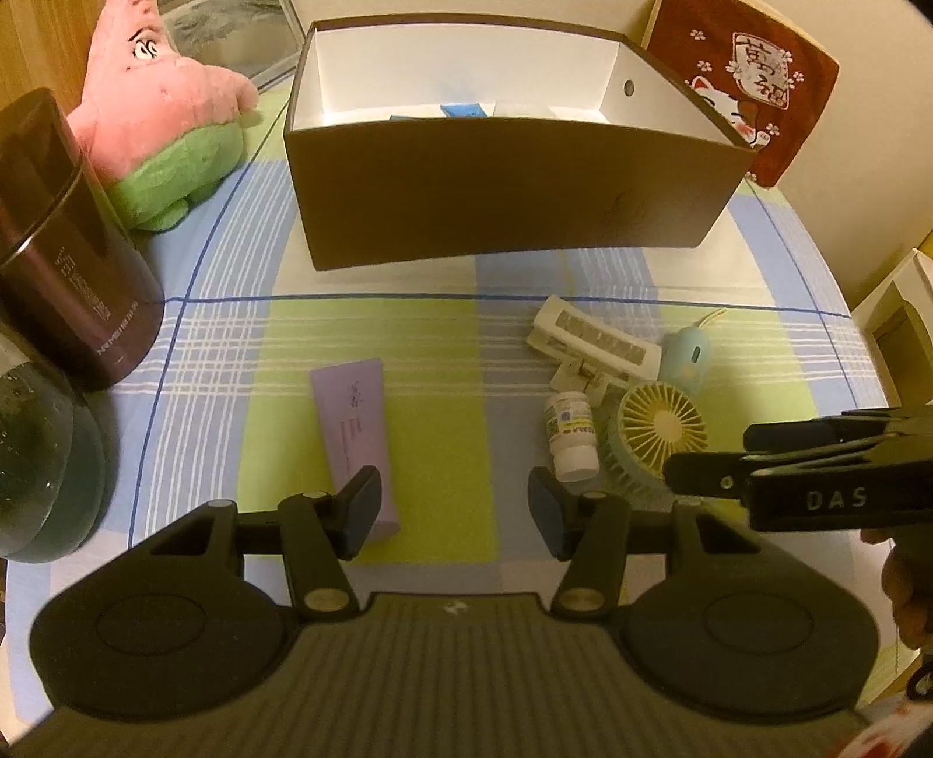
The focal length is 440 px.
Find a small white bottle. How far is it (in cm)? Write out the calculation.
Pixel: (568, 417)
Edge pixels: (564, 392), (580, 481)
Span in pixels = √((580 - 564)² + (481 - 392)²) = 90 px
Physical span ≈ 5.1 cm
Depth = focal length × physical span / span in pixels = 440 × 5.1 / 90 = 24.9 cm
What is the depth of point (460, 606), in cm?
5.9
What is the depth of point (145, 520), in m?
0.202
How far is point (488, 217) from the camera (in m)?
0.285
